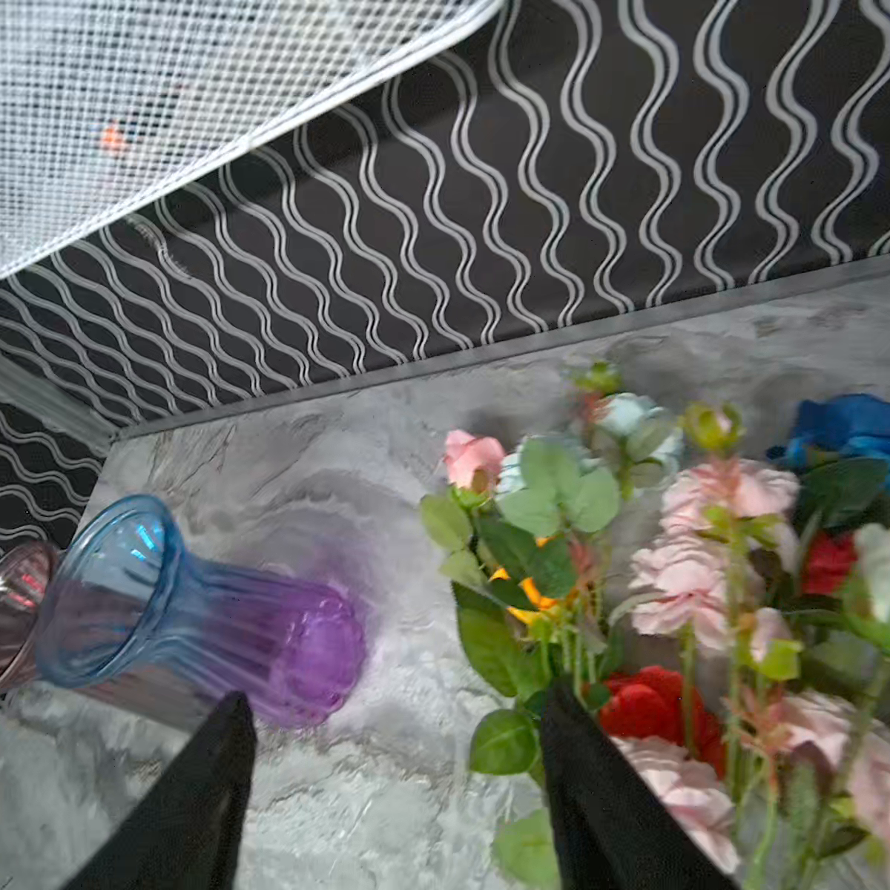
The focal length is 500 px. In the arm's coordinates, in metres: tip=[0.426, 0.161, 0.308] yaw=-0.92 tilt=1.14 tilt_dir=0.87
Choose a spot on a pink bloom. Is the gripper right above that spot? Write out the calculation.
Pink bloom: pixel (681, 780)
Spot straight below the gripper: (608, 794)
Gap right in the picture ≈ 0.044 m
Gap up in the picture ≈ 0.002 m
Picture right, in the arm's axes = (cos(yaw), sin(yaw)) = (cos(-0.92), sin(-0.92)) = (0.606, -0.796)
Picture up, in the arm's axes = (-sin(yaw), cos(yaw)) = (0.796, 0.606)
Move = gap right × picture right + gap up × picture up = 0.044 × (0.606, -0.796) + 0.002 × (0.796, 0.606) = (0.028, -0.034) m
Target = tip + move = (0.426, 0.161) + (0.028, -0.034) = (0.454, 0.127) m
Distance to move = √(0.028² + (-0.034)²) = 0.044 m
Lined up (within 0.02 m)? 0.044 ≥ 0.02, so no
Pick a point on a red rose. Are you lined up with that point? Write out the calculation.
Red rose: pixel (830, 554)
Spot straight below the gripper: (608, 794)
Gap right in the picture ≈ 0.150 m
Gap up in the picture ≈ 0.102 m
Picture right, in the arm's axes = (cos(yaw), sin(yaw)) = (cos(-0.92), sin(-0.92)) = (0.606, -0.796)
Picture up, in the arm's axes = (-sin(yaw), cos(yaw)) = (0.796, 0.606)
Move = gap right × picture right + gap up × picture up = 0.150 × (0.606, -0.796) + 0.102 × (0.796, 0.606) = (0.172, -0.058) m
Target = tip + move = (0.426, 0.161) + (0.172, -0.058) = (0.598, 0.103) m
Distance to move = √(0.172² + (-0.058)²) = 0.182 m
Lined up (within 0.02 m)? 0.182 ≥ 0.02, so no
